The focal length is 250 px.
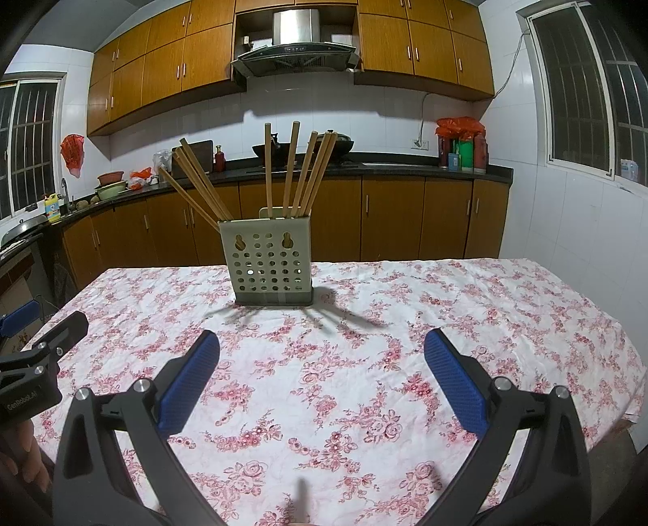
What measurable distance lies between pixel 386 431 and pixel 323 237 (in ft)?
4.722

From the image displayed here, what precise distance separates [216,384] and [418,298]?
336mm

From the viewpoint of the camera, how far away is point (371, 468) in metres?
0.156

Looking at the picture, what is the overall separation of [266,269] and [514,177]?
191.8cm

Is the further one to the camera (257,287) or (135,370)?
(257,287)

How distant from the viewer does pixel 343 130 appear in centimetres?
180.6

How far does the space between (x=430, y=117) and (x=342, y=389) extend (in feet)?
7.368

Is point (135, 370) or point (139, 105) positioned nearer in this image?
point (135, 370)

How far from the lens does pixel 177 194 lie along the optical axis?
56.42 inches

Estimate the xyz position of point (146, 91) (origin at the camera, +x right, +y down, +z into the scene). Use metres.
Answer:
(-1.403, -1.378, 1.240)

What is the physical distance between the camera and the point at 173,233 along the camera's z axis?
60.74 inches

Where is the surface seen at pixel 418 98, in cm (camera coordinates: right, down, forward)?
(82.2, -141.5, 167.3)

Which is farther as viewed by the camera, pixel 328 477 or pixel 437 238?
pixel 437 238

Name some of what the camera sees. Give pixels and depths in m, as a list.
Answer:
- perforated utensil holder [269, 263]: 0.362 m
- floral tablecloth [365, 405]: 0.220 m

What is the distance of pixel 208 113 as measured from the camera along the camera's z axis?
1697 mm

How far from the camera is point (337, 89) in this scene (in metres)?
1.660

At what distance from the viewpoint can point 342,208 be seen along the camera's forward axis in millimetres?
1510

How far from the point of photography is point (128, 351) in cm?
26.9
